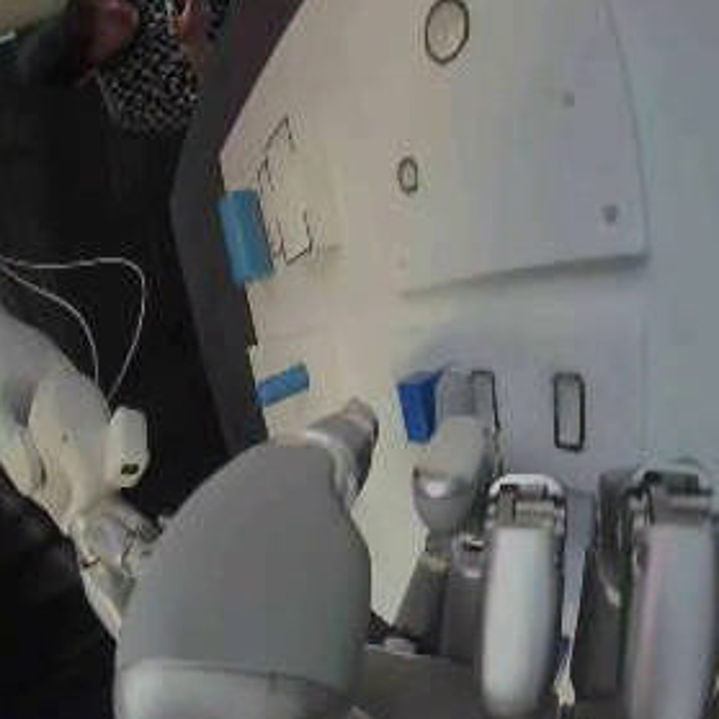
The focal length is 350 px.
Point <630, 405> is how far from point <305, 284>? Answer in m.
0.207 m.
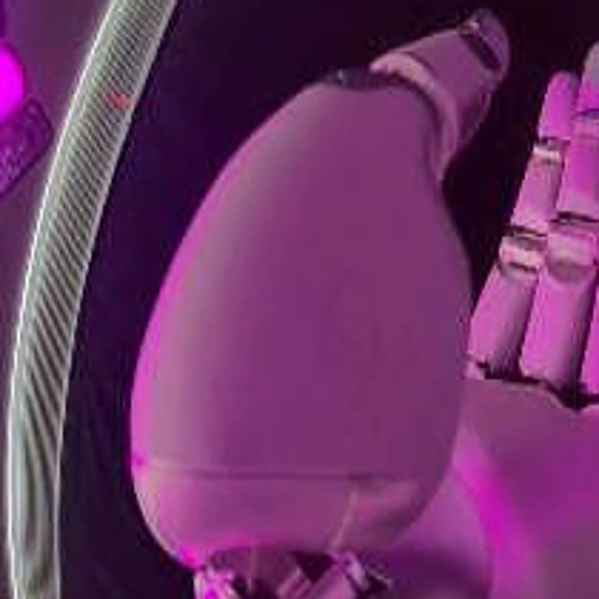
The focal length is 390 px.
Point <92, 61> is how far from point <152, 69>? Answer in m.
0.250 m.
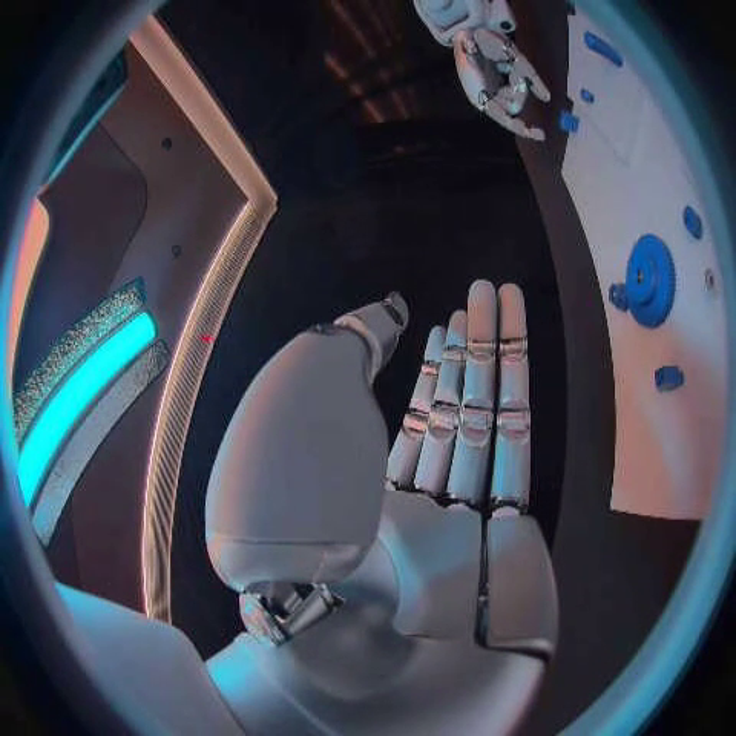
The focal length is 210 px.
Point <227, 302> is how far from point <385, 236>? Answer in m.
1.222 m.
